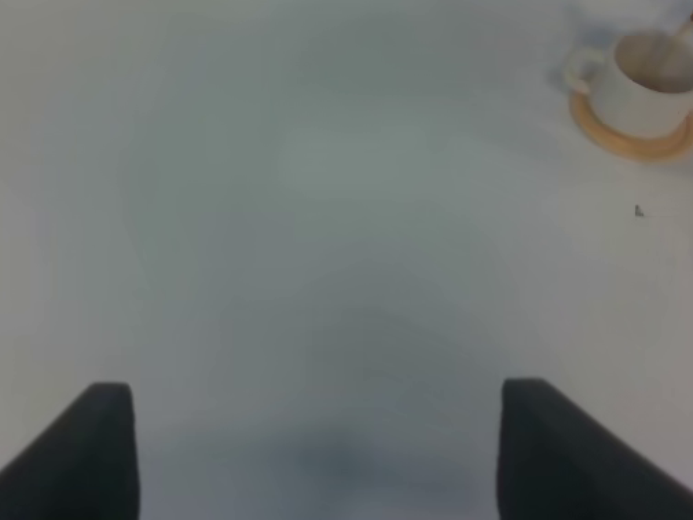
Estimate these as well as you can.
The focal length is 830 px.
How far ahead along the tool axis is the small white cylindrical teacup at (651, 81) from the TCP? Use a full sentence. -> Moving straight along its axis, the tool tip reaches the level of the small white cylindrical teacup at (651, 81) after 14.5 in.
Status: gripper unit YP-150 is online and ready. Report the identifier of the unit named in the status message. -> The unit's identifier is YP-150.
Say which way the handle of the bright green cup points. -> The cup is white rather than green, and its handle points to the left.
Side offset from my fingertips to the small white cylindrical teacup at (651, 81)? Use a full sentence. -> Compared with the fingertips, the small white cylindrical teacup at (651, 81) sits off to the side by 7.9 in right.
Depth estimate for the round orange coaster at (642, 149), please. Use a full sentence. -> From where the picture was taken, the round orange coaster at (642, 149) is about 18.8 in away.
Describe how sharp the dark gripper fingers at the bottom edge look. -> The gripper fingers look blurry and out of focus.
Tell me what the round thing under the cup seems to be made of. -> Probably wood
